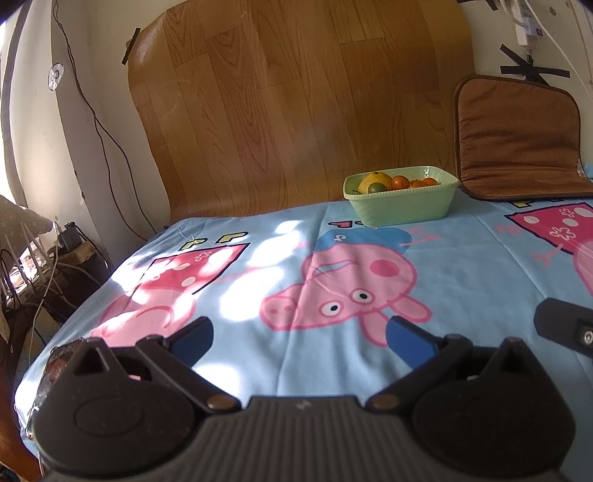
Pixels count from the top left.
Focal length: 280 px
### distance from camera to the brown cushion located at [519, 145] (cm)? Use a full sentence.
The brown cushion located at [519, 145] has a depth from the camera of 42.4 cm.

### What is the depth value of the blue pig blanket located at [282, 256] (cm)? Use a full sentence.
The depth of the blue pig blanket located at [282, 256] is 36.8 cm.

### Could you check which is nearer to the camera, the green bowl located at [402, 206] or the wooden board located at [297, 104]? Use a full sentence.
In the comparison between the green bowl located at [402, 206] and the wooden board located at [297, 104], the closer to the camera is the green bowl.

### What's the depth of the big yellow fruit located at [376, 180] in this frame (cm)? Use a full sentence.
The depth of the big yellow fruit located at [376, 180] is 41.3 cm.

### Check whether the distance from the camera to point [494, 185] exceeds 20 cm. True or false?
true

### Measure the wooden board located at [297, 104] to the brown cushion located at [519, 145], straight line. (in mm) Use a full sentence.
As the crow flies, the wooden board located at [297, 104] to the brown cushion located at [519, 145] is 486 mm.

